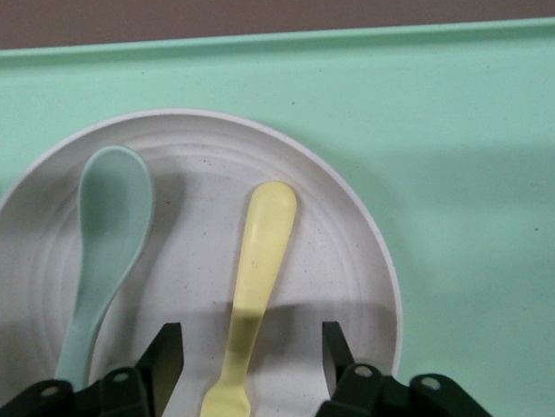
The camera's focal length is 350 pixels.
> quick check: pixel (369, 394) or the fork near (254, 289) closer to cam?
pixel (369, 394)
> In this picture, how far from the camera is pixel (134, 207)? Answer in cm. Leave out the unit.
16.3
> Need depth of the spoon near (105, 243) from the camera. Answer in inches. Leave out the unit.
6.5
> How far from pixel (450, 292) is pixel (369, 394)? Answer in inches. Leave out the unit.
4.0
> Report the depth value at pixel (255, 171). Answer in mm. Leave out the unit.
173
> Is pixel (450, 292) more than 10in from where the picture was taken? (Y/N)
N
